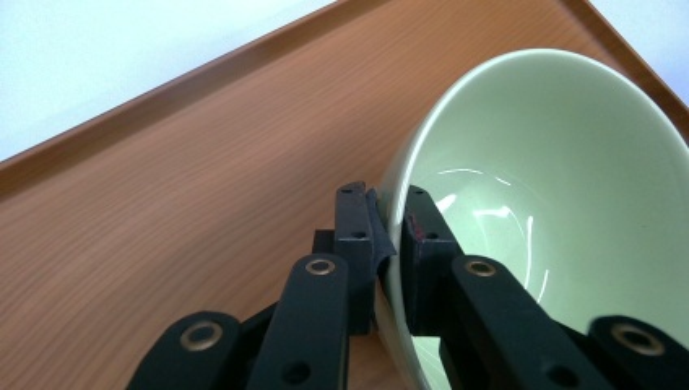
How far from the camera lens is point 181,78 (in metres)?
0.15

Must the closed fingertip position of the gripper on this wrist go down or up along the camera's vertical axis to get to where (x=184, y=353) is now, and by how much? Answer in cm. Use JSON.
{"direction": "down", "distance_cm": 1.7}

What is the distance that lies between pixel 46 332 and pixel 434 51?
222mm

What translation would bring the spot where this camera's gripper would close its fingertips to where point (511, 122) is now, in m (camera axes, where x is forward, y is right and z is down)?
(0.006, 0.047, -0.032)

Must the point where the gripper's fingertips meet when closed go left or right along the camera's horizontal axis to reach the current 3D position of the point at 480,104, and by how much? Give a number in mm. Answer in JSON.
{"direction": "right", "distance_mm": 32}

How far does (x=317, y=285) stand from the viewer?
66mm

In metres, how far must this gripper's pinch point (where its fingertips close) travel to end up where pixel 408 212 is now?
0.03

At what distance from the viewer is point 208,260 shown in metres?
0.14

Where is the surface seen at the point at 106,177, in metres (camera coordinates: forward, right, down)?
(0.139, -0.095, -0.007)

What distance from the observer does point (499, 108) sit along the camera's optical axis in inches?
4.42

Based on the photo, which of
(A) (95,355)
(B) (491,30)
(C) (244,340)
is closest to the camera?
(C) (244,340)

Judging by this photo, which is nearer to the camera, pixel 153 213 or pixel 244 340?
pixel 244 340

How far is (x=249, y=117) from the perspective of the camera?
16.3 centimetres

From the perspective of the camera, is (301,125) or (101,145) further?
(301,125)

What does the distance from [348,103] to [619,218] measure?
123 mm

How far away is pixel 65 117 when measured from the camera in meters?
0.14

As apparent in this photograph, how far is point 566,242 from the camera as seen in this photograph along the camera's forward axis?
137 millimetres

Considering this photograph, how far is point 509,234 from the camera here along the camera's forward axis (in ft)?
0.49

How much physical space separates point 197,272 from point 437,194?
10.2 centimetres

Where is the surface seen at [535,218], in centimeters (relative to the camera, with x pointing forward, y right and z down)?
(14.5, 7.9, 1.0)

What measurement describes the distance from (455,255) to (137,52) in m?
0.17

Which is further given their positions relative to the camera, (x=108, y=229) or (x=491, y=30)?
(x=491, y=30)

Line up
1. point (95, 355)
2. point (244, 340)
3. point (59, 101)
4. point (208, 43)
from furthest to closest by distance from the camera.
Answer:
point (208, 43) → point (59, 101) → point (95, 355) → point (244, 340)

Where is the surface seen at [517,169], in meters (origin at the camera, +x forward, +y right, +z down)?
(0.140, 0.069, -0.010)

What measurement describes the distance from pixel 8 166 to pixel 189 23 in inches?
3.85

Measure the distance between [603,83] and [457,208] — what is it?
0.07 m

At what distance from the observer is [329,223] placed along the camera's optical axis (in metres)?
0.16
